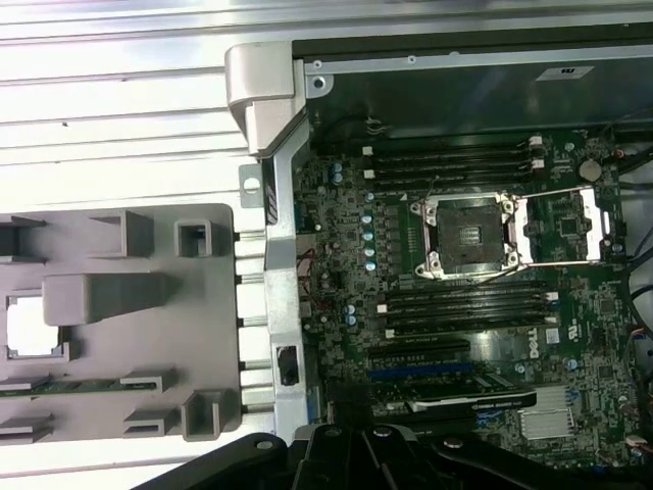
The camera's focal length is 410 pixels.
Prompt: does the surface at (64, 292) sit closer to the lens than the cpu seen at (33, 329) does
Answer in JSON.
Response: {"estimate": true}

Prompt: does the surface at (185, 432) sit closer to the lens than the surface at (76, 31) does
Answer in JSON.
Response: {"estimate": true}

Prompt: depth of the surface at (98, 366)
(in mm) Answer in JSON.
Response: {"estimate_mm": 362}

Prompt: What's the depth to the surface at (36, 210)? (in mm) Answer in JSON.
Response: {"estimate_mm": 371}

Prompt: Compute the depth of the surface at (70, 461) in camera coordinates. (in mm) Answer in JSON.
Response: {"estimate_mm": 362}

